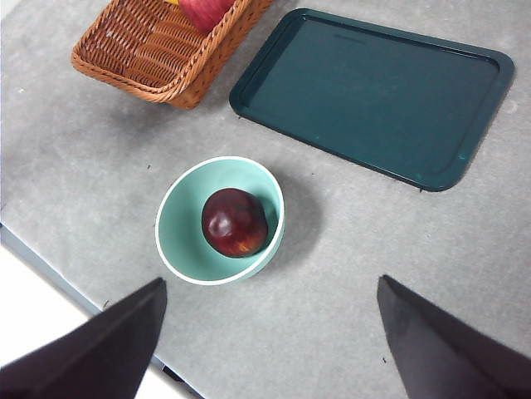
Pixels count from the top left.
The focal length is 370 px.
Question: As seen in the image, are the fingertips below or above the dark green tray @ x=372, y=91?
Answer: Below.

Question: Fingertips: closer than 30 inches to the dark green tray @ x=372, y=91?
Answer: Yes.

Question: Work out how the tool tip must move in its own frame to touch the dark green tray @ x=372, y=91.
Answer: Right: 4.2 inches, up: 1.3 inches and forward: 12.0 inches.

